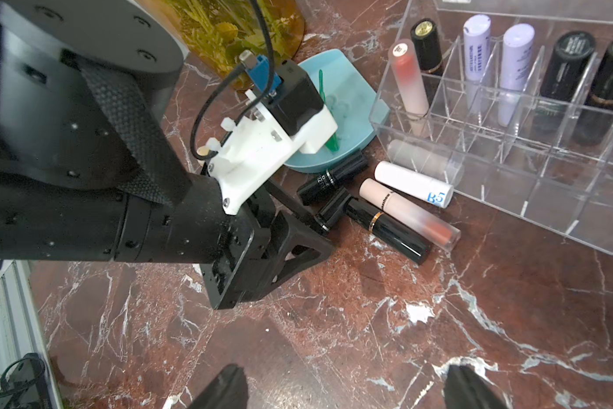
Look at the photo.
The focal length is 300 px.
> Annotating this image, I draw a line starting at the gripper and ending at the white tube @ (422, 186). Does it head right or left?
1: right
2: left
1: right
> If this image were split down the middle into two tiles, which tile would lack the white tube @ (422, 186), left or right?
1: right
2: left
2: left
